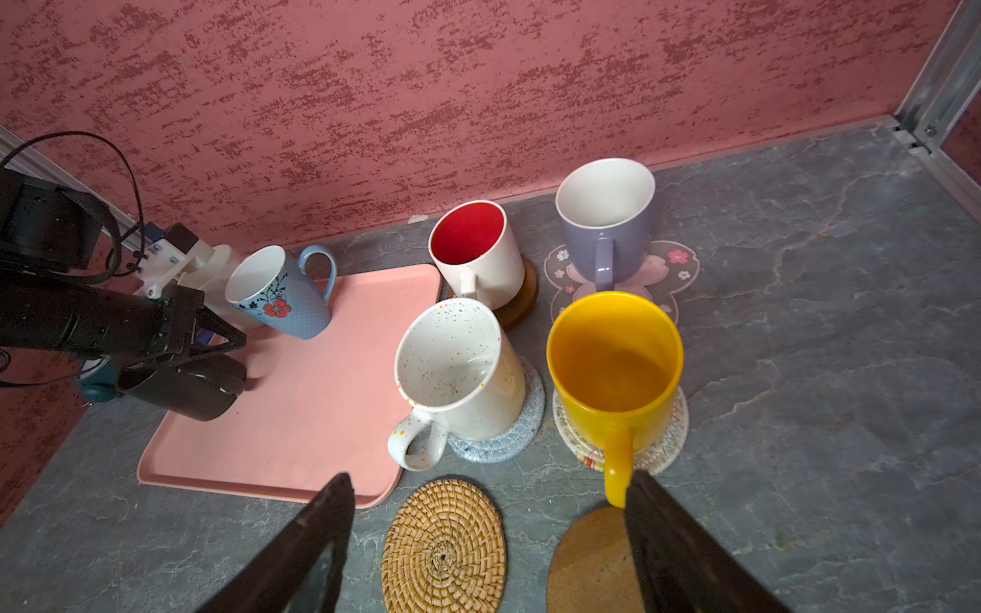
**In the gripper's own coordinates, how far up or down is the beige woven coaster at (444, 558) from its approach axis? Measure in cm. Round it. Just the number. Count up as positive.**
-21

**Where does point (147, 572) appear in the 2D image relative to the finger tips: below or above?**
below

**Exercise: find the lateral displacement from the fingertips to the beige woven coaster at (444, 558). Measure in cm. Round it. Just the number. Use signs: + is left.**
3

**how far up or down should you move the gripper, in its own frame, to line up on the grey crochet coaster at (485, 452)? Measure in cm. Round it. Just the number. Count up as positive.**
-17

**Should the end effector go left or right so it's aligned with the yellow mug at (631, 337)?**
right

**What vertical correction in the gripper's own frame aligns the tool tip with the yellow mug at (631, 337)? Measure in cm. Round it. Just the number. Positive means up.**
-6

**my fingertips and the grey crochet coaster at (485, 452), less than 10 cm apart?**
no

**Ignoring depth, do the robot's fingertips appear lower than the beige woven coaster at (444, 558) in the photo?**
no

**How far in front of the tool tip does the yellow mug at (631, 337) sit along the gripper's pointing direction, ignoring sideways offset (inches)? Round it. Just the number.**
6

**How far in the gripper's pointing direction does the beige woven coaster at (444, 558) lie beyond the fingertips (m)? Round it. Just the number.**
0.10

